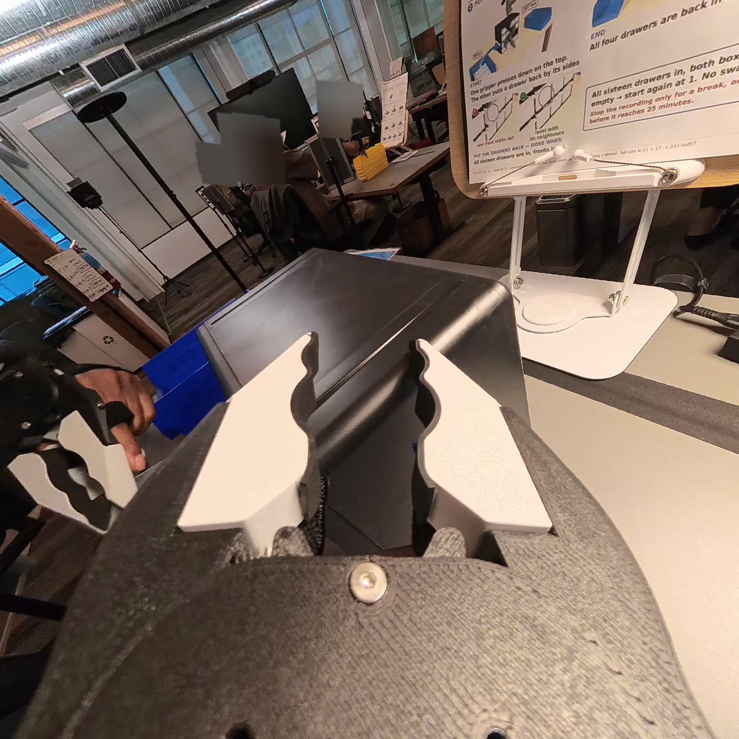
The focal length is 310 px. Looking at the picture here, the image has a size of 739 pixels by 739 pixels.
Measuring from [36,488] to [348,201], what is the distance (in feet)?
8.825

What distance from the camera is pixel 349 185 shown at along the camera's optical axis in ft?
9.161

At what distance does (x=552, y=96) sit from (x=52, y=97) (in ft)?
25.325

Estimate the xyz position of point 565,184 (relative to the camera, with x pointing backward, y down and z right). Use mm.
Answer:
(-324, -194, 205)

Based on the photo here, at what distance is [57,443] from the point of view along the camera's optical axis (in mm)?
276

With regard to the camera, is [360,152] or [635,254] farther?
[360,152]

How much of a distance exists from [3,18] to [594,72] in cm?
510.0

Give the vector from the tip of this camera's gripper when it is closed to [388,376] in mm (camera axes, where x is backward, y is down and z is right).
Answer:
(1, 18, 11)

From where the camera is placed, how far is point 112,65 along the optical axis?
4.459 m

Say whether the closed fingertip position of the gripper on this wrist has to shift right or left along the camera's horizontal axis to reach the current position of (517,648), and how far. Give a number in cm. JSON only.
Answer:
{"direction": "right", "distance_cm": 2.2}

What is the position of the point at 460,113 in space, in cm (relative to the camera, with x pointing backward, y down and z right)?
(-39.8, -32.9, 11.7)

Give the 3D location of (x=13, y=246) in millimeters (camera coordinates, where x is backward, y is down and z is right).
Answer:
(-2070, -818, -2376)

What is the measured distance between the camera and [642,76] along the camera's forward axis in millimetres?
255

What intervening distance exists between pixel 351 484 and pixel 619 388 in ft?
1.042

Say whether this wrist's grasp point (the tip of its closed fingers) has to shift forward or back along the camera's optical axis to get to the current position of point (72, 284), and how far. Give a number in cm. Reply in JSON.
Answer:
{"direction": "forward", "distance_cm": 195.7}

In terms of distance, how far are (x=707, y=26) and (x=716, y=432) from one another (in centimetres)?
30.3

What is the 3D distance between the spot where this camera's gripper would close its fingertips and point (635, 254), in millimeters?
362

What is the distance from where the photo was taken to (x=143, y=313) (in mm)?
3695

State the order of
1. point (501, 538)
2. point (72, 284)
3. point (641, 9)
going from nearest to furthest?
point (501, 538)
point (641, 9)
point (72, 284)

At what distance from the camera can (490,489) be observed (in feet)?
0.230

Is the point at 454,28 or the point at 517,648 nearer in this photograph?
the point at 517,648

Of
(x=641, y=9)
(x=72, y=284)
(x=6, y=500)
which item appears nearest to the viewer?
(x=641, y=9)

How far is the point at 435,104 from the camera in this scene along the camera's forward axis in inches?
151.75

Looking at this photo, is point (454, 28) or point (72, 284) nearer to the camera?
point (454, 28)

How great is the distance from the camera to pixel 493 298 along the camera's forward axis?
167 millimetres

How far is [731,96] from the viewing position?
225 mm

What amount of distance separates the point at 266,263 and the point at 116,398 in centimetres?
467.0
